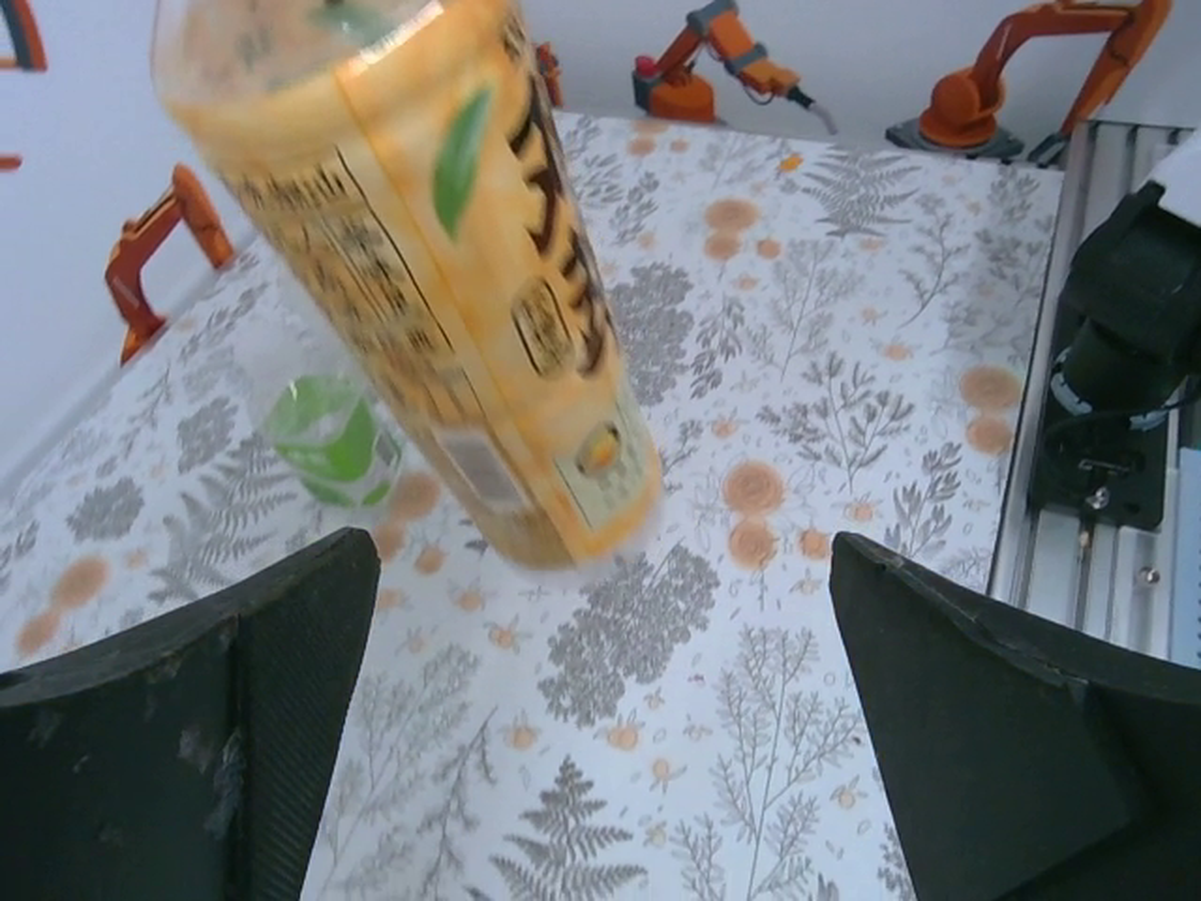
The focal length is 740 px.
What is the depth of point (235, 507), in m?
0.546
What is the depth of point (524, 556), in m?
0.218
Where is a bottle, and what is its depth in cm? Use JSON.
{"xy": [381, 136], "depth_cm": 11.1}
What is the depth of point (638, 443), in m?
0.209
